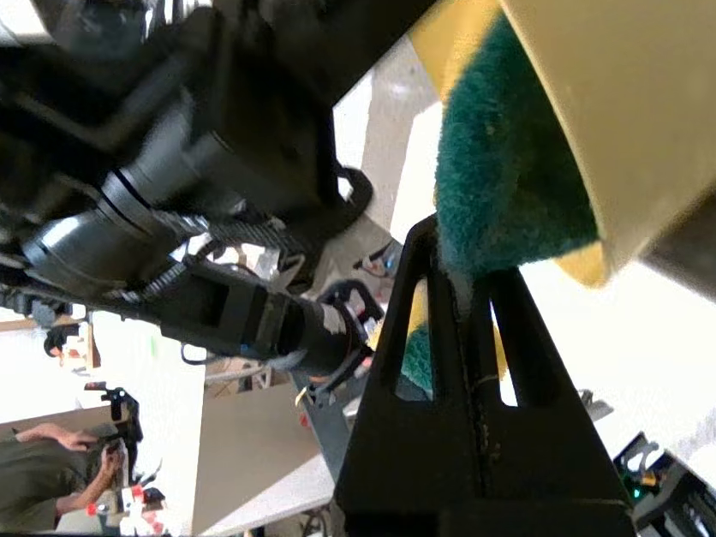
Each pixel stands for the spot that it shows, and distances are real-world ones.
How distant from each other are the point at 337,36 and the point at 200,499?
179.2 cm

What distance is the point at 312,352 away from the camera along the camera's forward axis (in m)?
0.606

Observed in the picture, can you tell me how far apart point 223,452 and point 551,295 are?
175.7 cm

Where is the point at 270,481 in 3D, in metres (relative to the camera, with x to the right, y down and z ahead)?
(-0.286, 0.705, 1.852)

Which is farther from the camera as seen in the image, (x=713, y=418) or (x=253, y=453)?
(x=253, y=453)

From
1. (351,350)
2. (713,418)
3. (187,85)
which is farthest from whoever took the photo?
(351,350)

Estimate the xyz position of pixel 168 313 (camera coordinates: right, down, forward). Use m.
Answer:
(-0.161, 0.038, 0.484)

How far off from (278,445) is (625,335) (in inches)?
71.91

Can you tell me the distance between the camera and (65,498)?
2411 millimetres

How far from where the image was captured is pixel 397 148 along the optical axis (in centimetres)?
55.5

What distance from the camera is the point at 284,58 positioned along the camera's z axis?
0.670ft

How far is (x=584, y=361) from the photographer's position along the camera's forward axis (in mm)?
372

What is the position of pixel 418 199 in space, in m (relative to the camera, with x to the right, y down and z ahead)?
(0.059, -0.067, 0.528)

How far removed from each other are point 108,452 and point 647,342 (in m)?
2.583

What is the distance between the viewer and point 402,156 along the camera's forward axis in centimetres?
55.0

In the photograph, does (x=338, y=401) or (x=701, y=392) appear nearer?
(x=701, y=392)

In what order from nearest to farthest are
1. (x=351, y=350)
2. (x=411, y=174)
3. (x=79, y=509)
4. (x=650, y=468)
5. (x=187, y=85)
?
(x=187, y=85) < (x=411, y=174) < (x=351, y=350) < (x=650, y=468) < (x=79, y=509)

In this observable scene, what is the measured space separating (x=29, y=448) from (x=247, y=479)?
4.004 ft

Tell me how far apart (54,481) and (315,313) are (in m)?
2.333

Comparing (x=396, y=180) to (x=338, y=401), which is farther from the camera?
(x=338, y=401)

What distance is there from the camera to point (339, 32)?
0.658 ft

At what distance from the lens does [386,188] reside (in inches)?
22.41

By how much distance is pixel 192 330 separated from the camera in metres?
0.501
